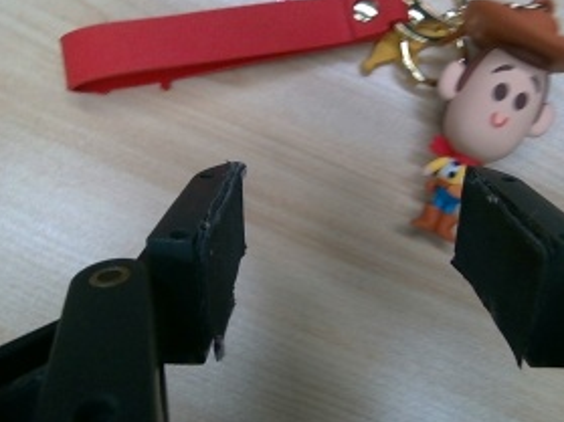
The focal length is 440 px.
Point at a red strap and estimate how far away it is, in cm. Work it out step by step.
Location: (132, 53)
Endpoints: (64, 66), (406, 16)
Size in the image = sqrt((406 - 64)^2 + (66 - 16)^2) = 346 px
Actual size: about 10.5 cm
Depth = focal length * actual size / size in the image = 440 * 10.5 / 346 = 13.4 cm
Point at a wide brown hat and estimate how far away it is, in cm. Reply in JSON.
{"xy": [504, 25], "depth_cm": 11.9}
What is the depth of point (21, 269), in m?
0.14
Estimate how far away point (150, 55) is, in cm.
13.0
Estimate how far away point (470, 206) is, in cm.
9.1
